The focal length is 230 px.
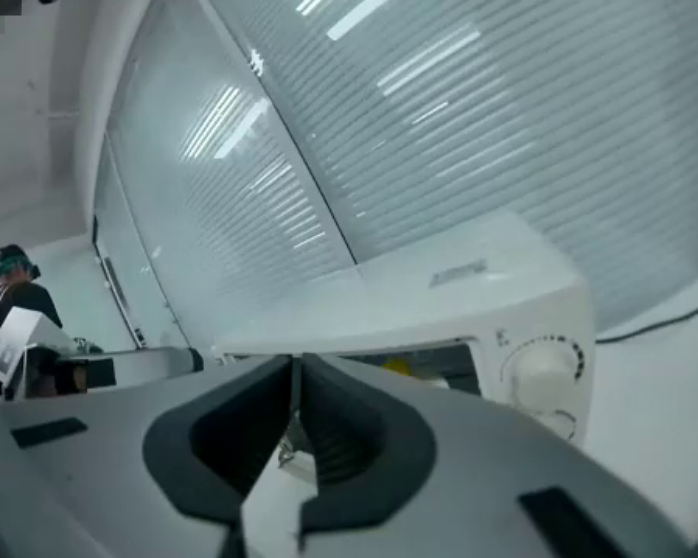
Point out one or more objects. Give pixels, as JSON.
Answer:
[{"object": "person", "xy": [10, 291]}]

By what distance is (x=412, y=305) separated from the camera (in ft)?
0.61

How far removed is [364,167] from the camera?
0.40 m

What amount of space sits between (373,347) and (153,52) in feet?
3.95

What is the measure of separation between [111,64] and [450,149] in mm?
1729

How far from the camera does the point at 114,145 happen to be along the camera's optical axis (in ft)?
2.56

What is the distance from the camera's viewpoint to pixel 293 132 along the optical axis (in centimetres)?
41.4

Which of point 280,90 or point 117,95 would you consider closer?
point 280,90

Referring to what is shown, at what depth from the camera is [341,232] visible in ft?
1.49

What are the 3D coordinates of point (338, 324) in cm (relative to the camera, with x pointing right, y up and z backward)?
(-0.9, -4.2, -22.0)

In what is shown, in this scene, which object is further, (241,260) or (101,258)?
(101,258)

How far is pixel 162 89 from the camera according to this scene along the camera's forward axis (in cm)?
49.2

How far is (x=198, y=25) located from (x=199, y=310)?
1.04m

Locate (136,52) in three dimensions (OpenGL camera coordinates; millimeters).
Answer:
(-909, 1002, -460)

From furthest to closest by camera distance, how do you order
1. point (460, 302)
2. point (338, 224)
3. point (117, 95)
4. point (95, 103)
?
point (95, 103) → point (117, 95) → point (338, 224) → point (460, 302)

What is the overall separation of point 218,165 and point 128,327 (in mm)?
2911

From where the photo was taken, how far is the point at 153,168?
0.67 meters

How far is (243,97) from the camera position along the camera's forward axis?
412 millimetres
